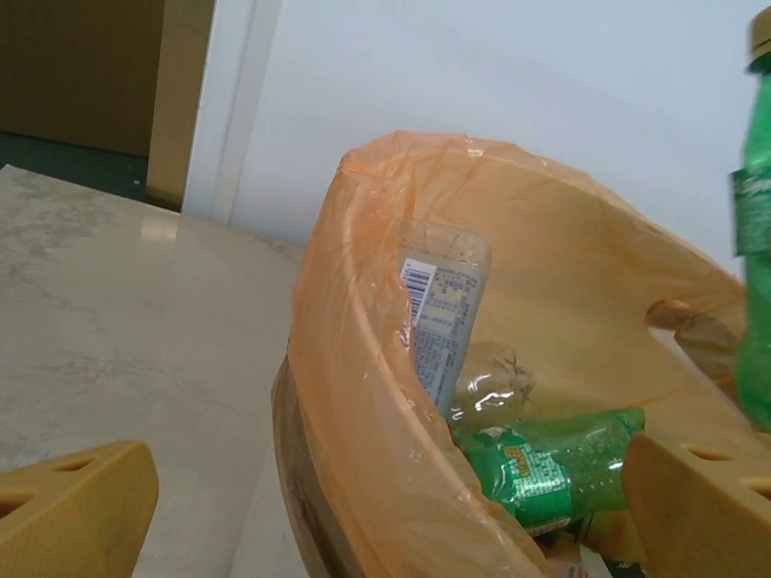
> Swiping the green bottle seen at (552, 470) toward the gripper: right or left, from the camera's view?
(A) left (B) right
(A)
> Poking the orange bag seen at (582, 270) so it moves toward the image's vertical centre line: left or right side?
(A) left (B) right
(B)
